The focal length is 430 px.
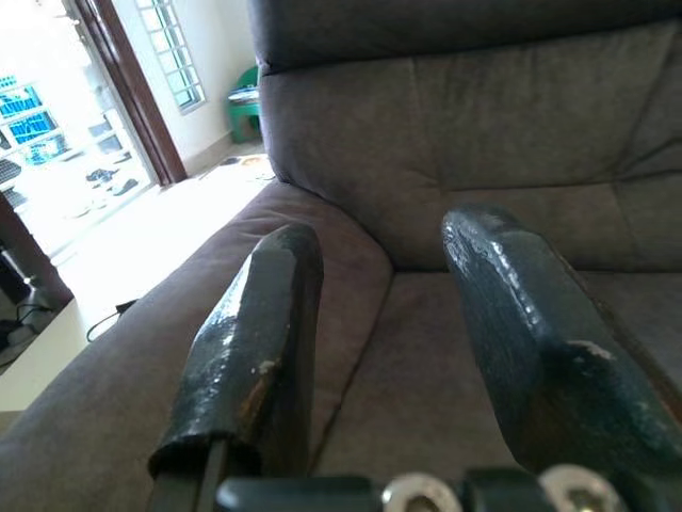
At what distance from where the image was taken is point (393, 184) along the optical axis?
2.133 ft

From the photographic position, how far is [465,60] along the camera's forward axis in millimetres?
603

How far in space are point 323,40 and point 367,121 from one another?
0.462 feet

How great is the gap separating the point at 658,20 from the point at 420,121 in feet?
1.020

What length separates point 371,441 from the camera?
45.1cm

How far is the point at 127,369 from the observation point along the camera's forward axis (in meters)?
0.420

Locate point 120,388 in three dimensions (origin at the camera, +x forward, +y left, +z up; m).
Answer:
(0.403, 0.206, -0.133)

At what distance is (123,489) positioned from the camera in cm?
33.9

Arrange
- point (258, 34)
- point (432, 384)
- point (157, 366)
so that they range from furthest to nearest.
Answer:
point (258, 34)
point (432, 384)
point (157, 366)

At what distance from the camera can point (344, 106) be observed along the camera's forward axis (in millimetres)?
655

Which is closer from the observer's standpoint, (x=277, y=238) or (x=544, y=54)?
(x=277, y=238)

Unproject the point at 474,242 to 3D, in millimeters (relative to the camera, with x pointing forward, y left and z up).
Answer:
(78, -25, 1)

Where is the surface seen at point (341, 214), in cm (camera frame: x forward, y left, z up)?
(69.1, -0.4, 5.4)

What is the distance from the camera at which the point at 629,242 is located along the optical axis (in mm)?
582

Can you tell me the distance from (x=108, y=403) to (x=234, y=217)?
0.376 metres

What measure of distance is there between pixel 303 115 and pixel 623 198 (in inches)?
18.79

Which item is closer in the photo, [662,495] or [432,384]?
[662,495]

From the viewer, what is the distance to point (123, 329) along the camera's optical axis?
48.1 centimetres

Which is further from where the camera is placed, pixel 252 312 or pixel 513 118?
pixel 513 118

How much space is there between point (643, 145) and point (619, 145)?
0.091ft

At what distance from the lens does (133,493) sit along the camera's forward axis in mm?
338

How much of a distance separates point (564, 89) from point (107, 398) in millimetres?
645

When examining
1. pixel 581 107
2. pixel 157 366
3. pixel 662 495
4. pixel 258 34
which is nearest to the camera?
pixel 662 495
